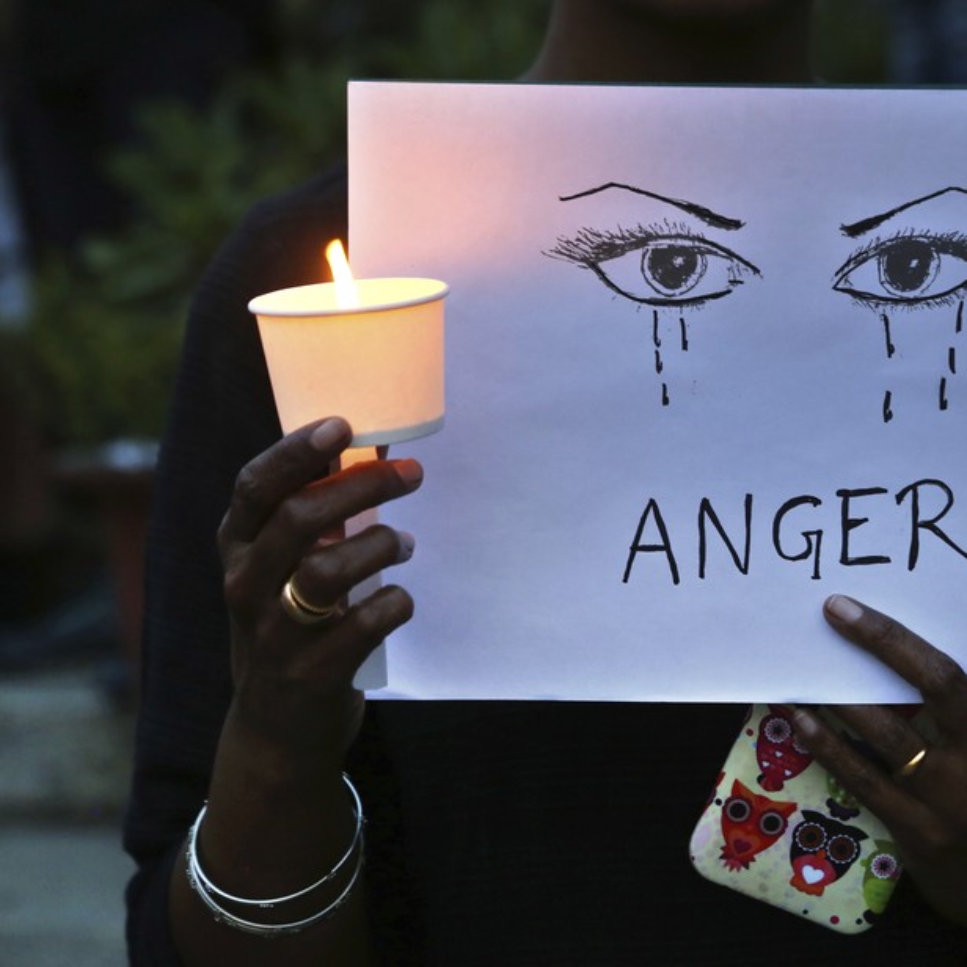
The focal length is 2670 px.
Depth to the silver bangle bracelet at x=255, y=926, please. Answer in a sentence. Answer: By my estimate, the silver bangle bracelet at x=255, y=926 is 36.5 in from the camera.
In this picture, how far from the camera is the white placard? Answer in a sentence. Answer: Along the camera's viewing axis, the white placard is 36.1 in out.
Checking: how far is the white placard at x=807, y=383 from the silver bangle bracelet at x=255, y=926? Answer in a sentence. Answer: Taking depth into account, the white placard at x=807, y=383 and the silver bangle bracelet at x=255, y=926 are 10.6 in apart.
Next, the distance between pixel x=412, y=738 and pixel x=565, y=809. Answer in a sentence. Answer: Pixel x=412, y=738 and pixel x=565, y=809 sit about 2.4 in from each other.
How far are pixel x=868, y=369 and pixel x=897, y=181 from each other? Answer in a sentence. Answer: Pixel x=868, y=369 and pixel x=897, y=181 sit about 2.6 in from each other.
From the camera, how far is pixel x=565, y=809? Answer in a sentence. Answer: In this image, the depth of pixel x=565, y=809 is roughly 38.1 in.
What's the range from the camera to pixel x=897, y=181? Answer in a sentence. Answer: Pixel x=897, y=181 sits 35.5 in from the camera.
